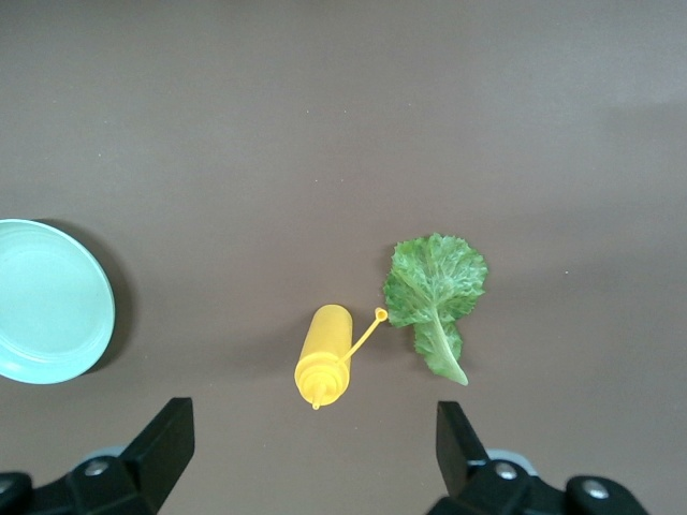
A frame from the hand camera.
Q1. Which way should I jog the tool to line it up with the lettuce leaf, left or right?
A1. right

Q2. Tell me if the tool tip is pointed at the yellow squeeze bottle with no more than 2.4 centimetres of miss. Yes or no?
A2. no

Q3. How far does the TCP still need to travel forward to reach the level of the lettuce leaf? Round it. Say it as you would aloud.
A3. thirty centimetres

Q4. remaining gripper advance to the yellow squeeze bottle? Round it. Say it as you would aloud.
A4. eighteen centimetres

